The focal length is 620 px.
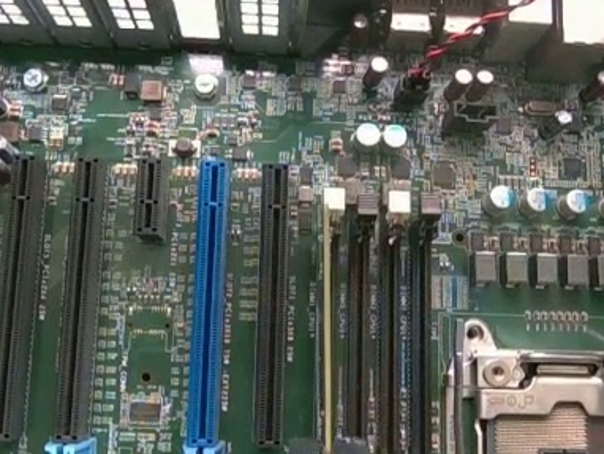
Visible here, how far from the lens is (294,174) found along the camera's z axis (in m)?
0.214

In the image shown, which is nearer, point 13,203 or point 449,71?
point 13,203

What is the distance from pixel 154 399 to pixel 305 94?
0.115 metres

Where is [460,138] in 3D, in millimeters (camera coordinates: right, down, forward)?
(55, -31, 220)

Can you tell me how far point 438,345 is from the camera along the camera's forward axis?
0.204m

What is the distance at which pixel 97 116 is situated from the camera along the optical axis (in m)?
0.214

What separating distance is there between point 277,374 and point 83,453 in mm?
64

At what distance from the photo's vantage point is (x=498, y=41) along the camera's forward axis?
0.697 ft

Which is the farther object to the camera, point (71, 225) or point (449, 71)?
point (449, 71)

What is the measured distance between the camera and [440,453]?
0.197m

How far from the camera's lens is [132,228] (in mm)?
207

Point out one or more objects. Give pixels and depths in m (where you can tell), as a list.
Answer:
- ram (328, 340)
- square metal socket (562, 451): 0.197 m

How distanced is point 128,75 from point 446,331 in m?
0.139

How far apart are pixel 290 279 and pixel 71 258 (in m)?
0.070

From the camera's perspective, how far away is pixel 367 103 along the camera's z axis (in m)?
0.220

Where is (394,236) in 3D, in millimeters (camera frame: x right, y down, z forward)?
(30, 3, 205)

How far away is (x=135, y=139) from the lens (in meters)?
0.213

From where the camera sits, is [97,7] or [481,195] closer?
[97,7]
